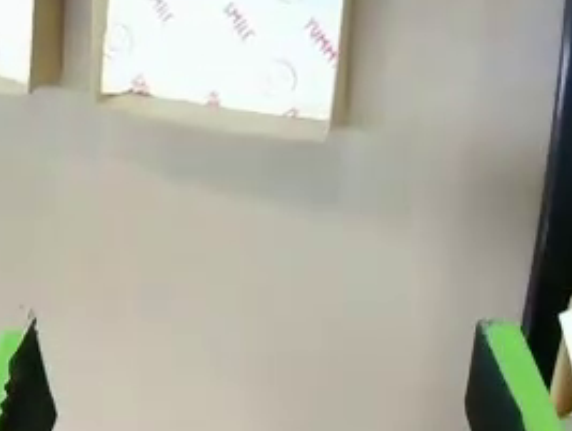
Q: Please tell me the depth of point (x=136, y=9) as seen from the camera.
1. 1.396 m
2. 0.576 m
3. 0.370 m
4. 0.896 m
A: 3.
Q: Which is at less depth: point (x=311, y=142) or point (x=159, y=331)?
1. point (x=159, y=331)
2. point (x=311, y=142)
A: 2.
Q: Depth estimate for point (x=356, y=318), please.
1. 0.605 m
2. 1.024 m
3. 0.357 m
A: 3.
